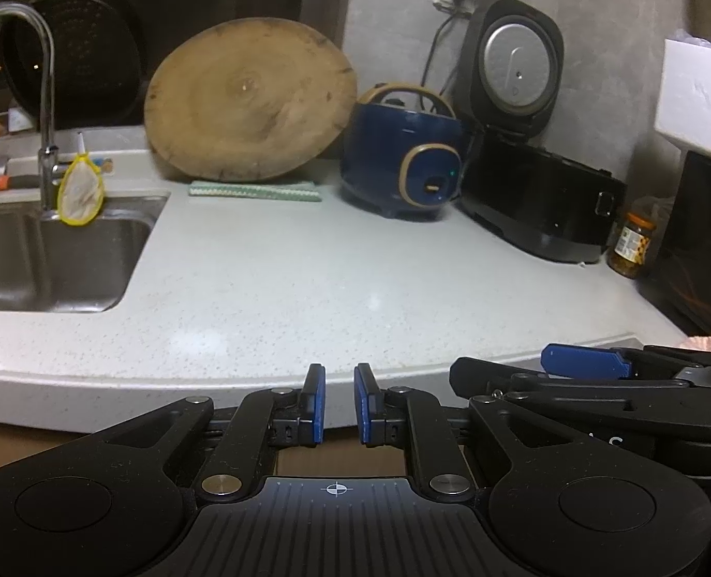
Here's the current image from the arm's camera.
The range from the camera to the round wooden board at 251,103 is 0.63 meters.
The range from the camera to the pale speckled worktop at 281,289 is 0.38 meters.
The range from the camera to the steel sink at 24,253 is 0.54 meters.
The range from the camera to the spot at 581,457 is 0.06 meters.
